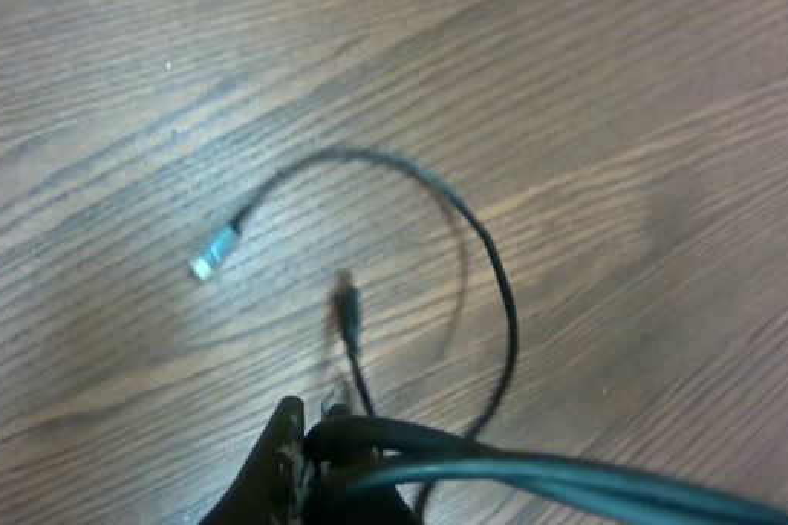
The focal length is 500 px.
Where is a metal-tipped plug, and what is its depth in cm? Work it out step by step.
Position in the image: (207, 262)
Opposite edges: (194, 274), (236, 230)
Size in the image = sqrt((236 - 194)**2 + (274 - 230)**2) = 61 px
Real size ~ 3.1 cm
Distance = focal length * real size / size in the image = 500 * 3.1 / 61 = 25.4 cm
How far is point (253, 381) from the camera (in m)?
0.256
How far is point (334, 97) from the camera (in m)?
0.276
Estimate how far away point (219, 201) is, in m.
0.255
